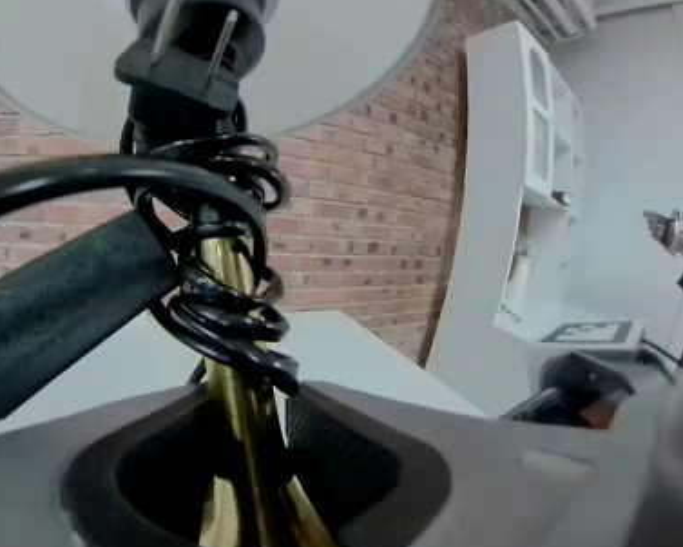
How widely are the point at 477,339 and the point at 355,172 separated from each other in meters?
0.824

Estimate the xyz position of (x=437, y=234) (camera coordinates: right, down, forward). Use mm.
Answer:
(427, -165, 1238)

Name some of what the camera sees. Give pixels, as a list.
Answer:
- black cord [221,225]

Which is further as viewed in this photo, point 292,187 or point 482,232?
point 482,232

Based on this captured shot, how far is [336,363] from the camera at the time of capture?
0.672 metres

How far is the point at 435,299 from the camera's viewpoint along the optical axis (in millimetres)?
1351

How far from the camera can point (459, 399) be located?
61.9 centimetres

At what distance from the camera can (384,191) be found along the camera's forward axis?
1009 mm

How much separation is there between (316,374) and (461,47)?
153.5cm

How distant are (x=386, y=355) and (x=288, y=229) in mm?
463

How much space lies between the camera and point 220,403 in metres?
0.088

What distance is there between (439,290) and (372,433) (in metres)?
1.355

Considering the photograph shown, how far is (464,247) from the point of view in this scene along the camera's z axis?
119.1 centimetres

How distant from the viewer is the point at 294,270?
2.883 ft

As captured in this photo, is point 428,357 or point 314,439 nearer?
point 314,439

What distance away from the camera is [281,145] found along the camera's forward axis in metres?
0.747

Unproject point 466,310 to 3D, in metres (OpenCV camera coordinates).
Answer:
(0.532, 0.158, 1.189)
